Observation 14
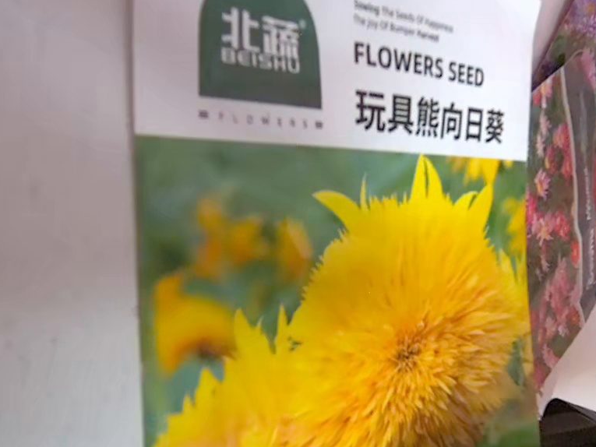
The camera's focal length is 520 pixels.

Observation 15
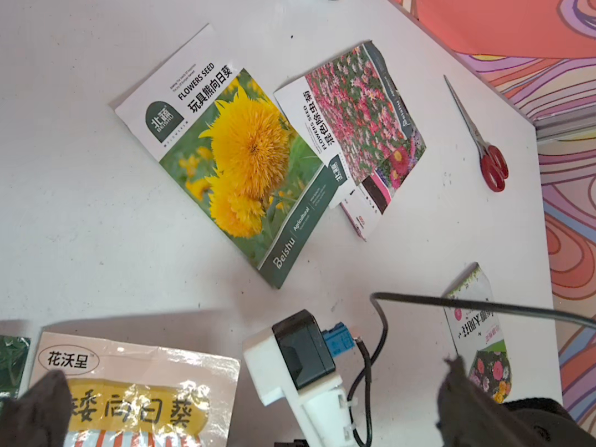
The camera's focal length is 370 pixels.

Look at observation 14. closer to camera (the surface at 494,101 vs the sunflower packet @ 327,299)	The sunflower packet @ 327,299.
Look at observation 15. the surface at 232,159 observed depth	28.1 cm.
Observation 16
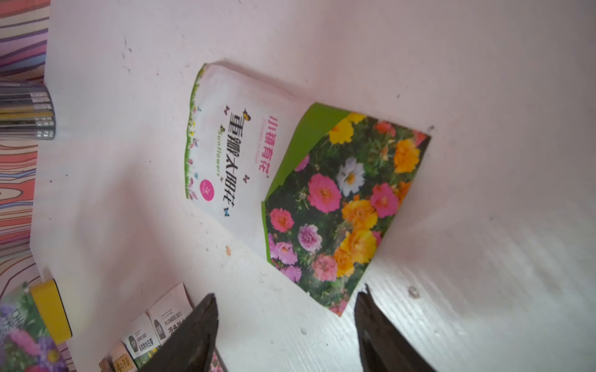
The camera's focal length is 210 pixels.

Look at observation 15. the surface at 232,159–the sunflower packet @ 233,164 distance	0.3 cm.
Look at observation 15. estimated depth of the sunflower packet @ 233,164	28.1 cm.
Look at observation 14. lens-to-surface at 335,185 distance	12.0 cm.
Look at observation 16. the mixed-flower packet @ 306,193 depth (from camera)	12.2 cm.
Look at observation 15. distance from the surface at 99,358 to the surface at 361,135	29.5 cm.
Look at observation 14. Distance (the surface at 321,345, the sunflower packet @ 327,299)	1.0 cm.
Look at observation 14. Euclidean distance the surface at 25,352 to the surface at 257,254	4.4 cm.
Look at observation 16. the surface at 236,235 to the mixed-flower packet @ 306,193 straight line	7.4 cm.
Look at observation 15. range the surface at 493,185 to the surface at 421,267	21.8 cm.
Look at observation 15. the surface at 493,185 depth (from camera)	56.9 cm.
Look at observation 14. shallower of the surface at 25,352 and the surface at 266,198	The surface at 25,352.
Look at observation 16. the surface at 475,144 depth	8.4 cm.
